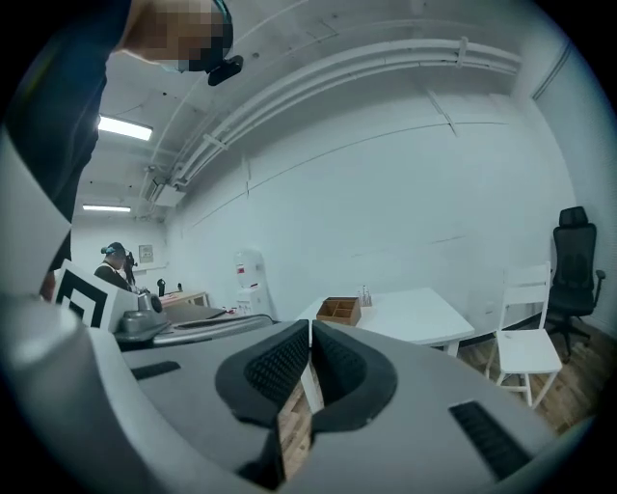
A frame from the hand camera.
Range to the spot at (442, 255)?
0.96 m

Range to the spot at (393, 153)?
1.08 m

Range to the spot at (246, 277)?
1.60 m

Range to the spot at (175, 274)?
3.29 m

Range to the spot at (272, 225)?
1.68 m

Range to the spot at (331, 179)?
1.35 m

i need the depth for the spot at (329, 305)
0.82 m

